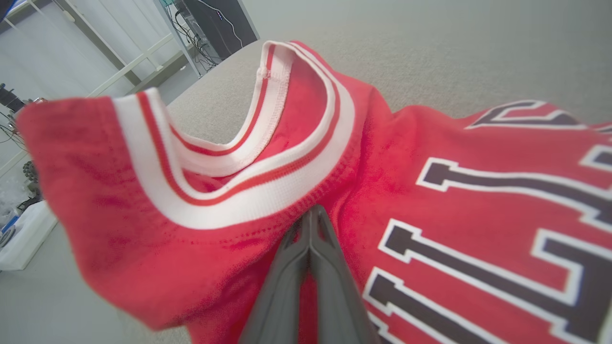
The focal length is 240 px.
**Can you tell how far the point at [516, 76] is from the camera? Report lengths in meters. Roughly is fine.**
0.13 meters.

